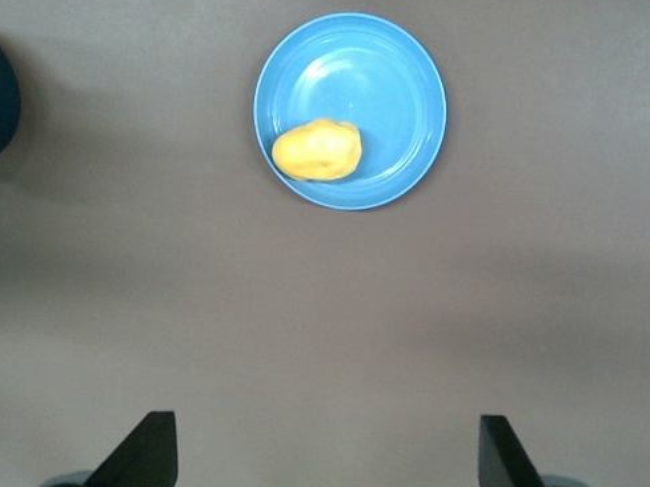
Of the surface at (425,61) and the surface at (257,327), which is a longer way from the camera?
the surface at (257,327)

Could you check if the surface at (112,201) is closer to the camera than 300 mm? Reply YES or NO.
NO

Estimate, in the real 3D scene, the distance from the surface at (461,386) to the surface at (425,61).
383 mm

